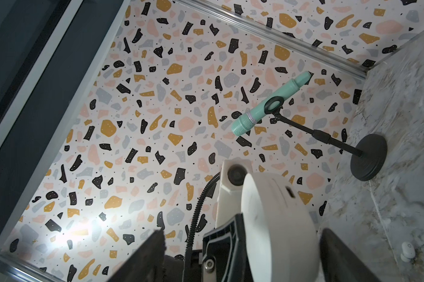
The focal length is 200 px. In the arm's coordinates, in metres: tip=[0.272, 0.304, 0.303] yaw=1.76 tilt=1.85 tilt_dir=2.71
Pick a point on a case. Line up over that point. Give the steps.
Case: pixel (282, 236)
Going straight down, the gripper lands at: (258, 250)
Error right in the picture ≈ 0.012 m
Error up in the picture ≈ -0.013 m (as if seen from straight overhead; perspective puts the point's pixel above the landing spot)
Picture right, in the arm's axes = (cos(yaw), sin(yaw)) = (cos(1.76), sin(1.76)) = (-0.188, 0.982)
Picture up, in the arm's axes = (-sin(yaw), cos(yaw)) = (-0.982, -0.188)
Move = error right × picture right + error up × picture up = 0.012 × (-0.188, 0.982) + (-0.013) × (-0.982, -0.188) = (0.011, 0.014) m
New position = tip + move = (0.272, 0.304) + (0.011, 0.014) = (0.283, 0.318) m
Length of the move = √(0.011² + 0.014²) = 0.018 m
Already lined up (within 0.02 m)? 0.018 < 0.02, so yes
